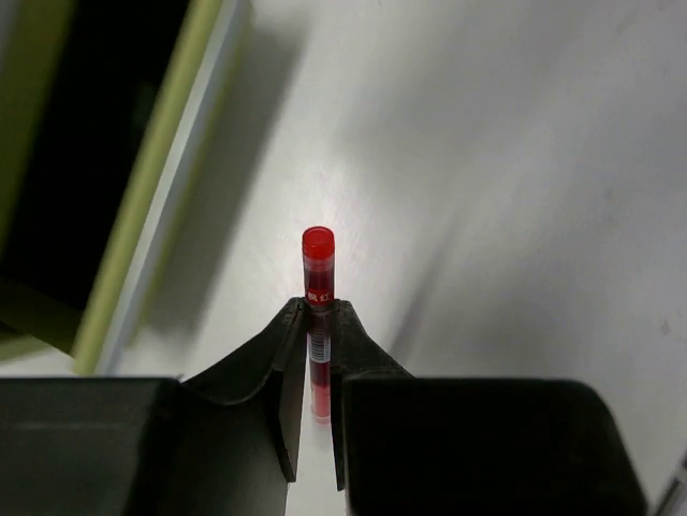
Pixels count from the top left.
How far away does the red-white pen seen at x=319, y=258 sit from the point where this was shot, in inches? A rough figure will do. I'd say 5 inches.
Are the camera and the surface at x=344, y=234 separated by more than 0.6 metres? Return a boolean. false
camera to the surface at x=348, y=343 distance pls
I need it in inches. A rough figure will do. Its depth is about 4 inches.
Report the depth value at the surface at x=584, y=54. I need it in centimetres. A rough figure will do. Its depth is about 26 centimetres.
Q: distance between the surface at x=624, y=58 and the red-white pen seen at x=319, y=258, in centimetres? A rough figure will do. Just about 25 centimetres.
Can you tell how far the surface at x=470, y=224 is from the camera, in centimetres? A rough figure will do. It's roughly 27 centimetres from the lens.
